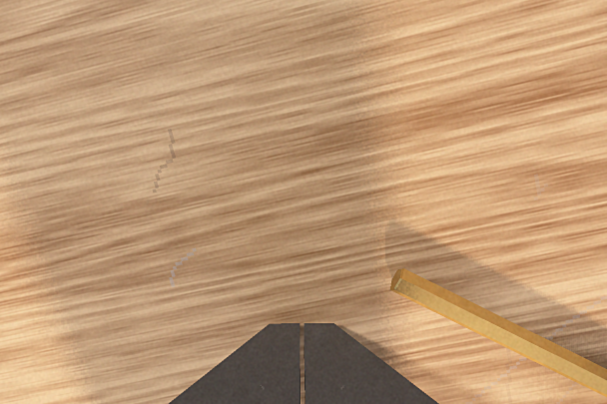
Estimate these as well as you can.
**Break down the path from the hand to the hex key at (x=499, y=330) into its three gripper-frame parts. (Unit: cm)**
right by 3.7cm, up by 0.3cm, back by 0.4cm

